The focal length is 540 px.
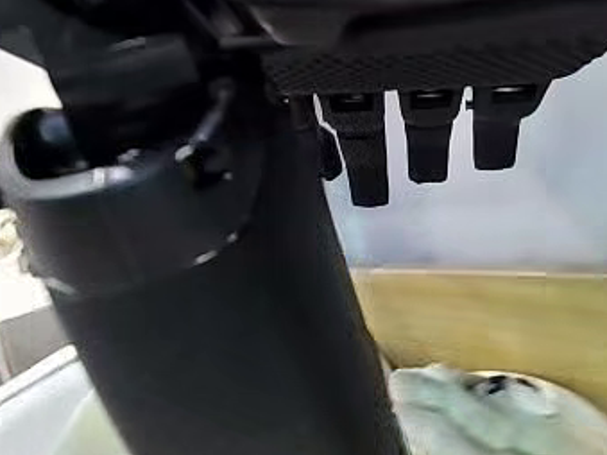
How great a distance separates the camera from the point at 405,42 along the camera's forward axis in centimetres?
6.4

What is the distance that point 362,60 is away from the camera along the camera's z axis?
0.227ft

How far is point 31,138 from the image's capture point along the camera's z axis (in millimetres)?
64

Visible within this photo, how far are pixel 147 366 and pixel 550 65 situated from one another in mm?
65

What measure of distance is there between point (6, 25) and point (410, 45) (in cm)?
4.4

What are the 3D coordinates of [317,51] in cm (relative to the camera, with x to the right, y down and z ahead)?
(0.2, -2.1, 6.5)

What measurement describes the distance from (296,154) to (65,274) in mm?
28

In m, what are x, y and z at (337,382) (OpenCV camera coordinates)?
(0.005, 0.020, 0.071)

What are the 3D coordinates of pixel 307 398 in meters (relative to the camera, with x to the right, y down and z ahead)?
(0.001, 0.022, 0.070)

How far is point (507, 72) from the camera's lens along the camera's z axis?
75mm

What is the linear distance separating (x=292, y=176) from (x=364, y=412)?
3.5 cm

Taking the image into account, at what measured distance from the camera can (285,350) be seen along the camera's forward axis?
0.218ft

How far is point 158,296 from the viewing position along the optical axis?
0.199ft

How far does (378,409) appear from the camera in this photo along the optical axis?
0.078 metres

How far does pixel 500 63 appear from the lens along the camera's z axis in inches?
2.85

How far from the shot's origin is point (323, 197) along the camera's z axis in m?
0.072

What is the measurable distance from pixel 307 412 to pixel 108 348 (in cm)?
2.5
